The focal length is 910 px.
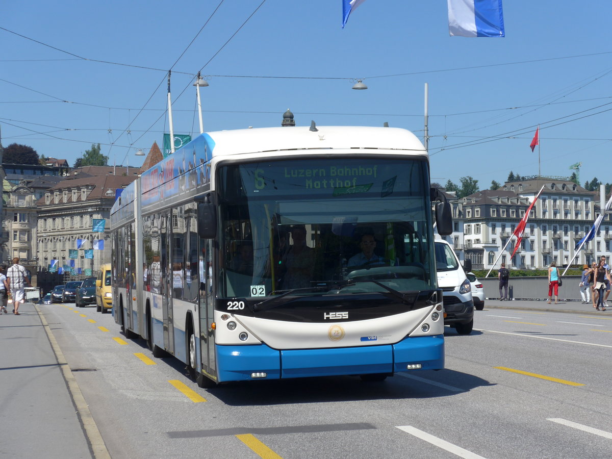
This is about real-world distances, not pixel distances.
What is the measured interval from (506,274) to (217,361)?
34537 mm

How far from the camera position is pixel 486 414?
8633 mm

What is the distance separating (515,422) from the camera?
8188 millimetres

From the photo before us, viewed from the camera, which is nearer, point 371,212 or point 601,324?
point 371,212

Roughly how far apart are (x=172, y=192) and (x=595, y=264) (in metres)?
23.9

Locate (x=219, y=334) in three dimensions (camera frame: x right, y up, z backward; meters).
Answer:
(-0.89, -1.09, -9.43)

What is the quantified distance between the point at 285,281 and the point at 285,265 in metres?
0.17

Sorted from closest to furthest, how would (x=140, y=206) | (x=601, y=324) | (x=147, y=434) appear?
(x=147, y=434), (x=140, y=206), (x=601, y=324)

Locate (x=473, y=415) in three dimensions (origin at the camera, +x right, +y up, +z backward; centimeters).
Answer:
(158, -176, -862)

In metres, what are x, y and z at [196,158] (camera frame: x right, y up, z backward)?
(-1.28, 0.84, -10.70)

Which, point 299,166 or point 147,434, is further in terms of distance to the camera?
point 299,166

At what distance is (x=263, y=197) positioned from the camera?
9508 millimetres

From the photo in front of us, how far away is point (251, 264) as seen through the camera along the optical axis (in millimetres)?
9422

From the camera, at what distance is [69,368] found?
43.6 ft

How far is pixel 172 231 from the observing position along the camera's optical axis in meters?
12.6

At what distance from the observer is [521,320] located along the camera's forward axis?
82.0 feet

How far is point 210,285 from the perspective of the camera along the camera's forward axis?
981cm

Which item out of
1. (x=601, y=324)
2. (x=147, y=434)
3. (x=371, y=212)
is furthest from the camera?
(x=601, y=324)

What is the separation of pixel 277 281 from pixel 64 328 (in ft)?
52.5

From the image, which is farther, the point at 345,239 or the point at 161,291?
the point at 161,291

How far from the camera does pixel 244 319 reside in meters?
9.38

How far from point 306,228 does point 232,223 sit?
2.57 feet

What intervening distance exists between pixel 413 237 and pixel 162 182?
198 inches
